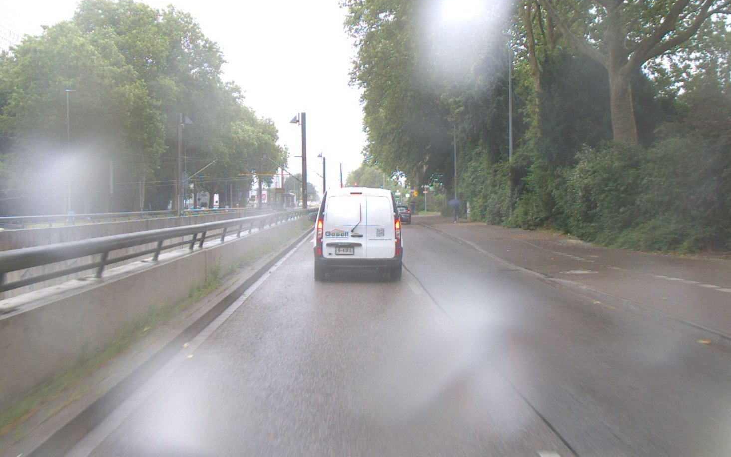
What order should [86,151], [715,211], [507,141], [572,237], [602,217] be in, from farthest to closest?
[86,151] > [507,141] > [572,237] > [602,217] > [715,211]

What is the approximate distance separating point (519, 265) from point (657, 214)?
671 cm

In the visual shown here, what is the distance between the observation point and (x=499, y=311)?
38.1 feet

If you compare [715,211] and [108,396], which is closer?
[108,396]

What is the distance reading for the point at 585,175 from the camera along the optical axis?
28165mm

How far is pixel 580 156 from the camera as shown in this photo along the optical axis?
97.0ft

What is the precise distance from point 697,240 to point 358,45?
158 feet

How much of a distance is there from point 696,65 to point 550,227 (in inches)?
388

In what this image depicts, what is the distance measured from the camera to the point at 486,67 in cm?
5191

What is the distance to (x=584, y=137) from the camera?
30672 mm

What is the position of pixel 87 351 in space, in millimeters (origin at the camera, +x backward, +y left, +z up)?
(-6882, 2364, -994)

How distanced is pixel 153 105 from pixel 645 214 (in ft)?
207

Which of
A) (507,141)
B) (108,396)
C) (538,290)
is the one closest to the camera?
(108,396)

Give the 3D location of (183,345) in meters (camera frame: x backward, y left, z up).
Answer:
(-8.45, 1.90, -1.16)

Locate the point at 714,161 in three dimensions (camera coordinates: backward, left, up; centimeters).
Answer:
(-2191, -952, 174)

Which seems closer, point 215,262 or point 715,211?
point 215,262

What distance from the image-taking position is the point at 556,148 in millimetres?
31864

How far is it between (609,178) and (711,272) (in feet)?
33.9

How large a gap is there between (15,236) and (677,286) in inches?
761

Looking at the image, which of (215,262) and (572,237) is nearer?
(215,262)

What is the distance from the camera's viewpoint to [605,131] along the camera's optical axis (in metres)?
30.4

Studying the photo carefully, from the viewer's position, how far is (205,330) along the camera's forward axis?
9714mm

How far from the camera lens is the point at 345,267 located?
49.3 ft
